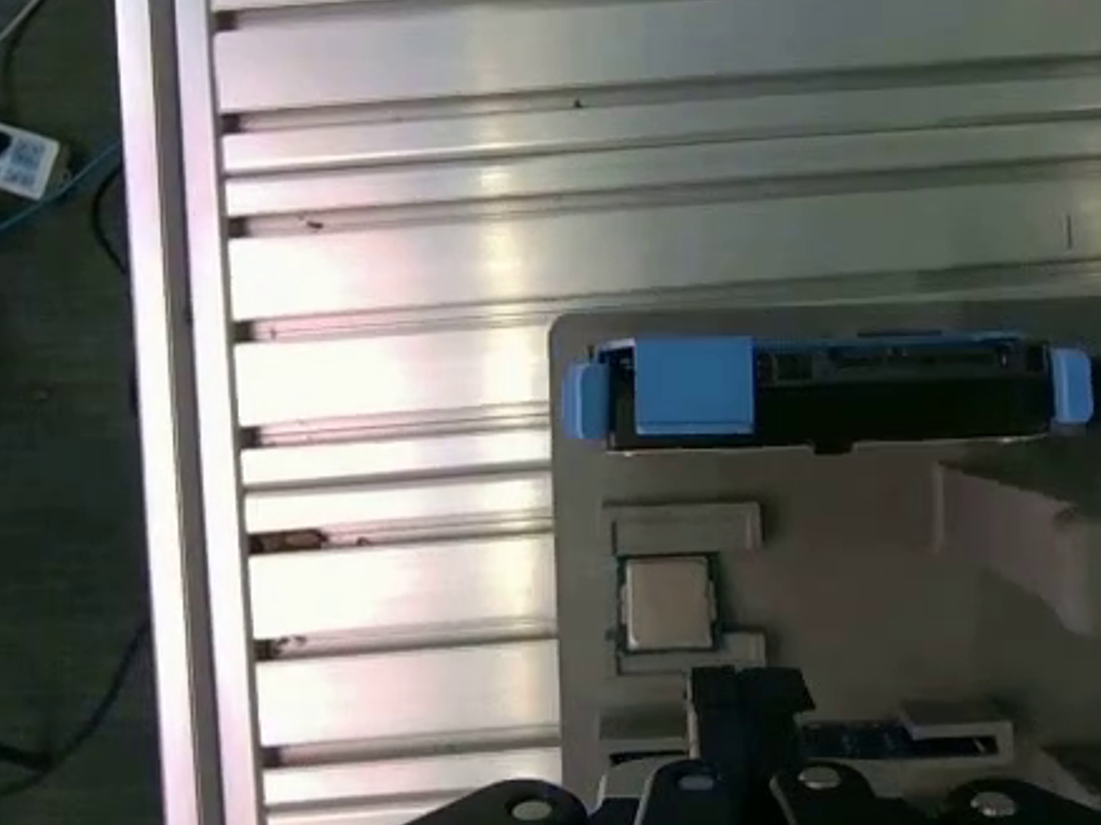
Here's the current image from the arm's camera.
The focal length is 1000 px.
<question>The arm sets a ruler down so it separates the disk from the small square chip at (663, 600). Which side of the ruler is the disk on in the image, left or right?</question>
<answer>right</answer>
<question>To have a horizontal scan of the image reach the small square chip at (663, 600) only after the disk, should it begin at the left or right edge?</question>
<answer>right</answer>
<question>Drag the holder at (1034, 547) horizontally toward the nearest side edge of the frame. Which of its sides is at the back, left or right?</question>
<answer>left</answer>
